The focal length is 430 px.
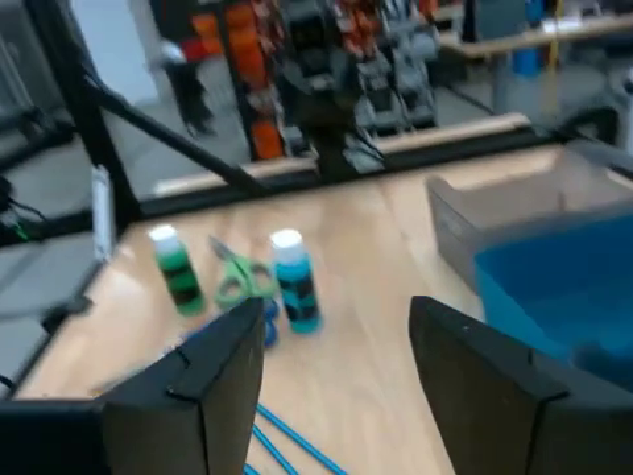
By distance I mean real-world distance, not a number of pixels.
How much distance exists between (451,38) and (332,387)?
232.2cm

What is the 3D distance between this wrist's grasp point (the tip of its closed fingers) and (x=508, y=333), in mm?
272

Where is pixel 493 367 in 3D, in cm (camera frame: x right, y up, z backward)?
(2.9, -2.1, -7.0)

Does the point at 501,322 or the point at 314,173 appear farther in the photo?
the point at 314,173

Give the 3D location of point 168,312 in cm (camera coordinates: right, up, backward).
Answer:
(-17.1, -8.5, -48.0)

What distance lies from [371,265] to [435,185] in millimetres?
114

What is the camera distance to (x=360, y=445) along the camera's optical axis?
302 millimetres

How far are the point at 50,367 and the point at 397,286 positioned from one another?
37.3cm

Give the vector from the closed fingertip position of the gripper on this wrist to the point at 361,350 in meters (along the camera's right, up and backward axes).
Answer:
(0.035, -0.081, -0.272)

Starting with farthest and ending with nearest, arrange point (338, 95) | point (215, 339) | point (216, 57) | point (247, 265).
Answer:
point (216, 57)
point (247, 265)
point (338, 95)
point (215, 339)

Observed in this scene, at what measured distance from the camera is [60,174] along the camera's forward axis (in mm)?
3774

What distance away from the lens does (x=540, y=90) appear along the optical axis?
3.581 m

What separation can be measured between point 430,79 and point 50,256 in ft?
8.132

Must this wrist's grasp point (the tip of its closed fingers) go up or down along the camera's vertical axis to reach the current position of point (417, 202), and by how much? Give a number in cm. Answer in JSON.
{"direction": "up", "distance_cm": 6.8}

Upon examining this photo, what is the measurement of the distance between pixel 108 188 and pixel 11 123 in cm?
31.4

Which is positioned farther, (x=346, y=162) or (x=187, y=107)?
(x=187, y=107)

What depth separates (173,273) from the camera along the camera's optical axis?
0.442 metres

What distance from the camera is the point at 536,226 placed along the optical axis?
368 mm

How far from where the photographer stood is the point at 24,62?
4.470 metres

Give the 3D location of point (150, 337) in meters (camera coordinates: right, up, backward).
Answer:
(-0.178, -0.107, -0.446)

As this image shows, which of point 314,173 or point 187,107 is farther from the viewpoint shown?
point 187,107

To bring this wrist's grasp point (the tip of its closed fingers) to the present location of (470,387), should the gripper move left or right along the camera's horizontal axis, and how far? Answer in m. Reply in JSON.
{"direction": "right", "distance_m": 0.023}

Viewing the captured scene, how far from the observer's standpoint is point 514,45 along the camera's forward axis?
6.682 ft

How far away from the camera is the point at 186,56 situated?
354.1 centimetres

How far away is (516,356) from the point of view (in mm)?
73

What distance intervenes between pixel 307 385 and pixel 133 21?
5.084 m

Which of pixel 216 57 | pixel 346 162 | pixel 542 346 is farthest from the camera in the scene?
pixel 216 57
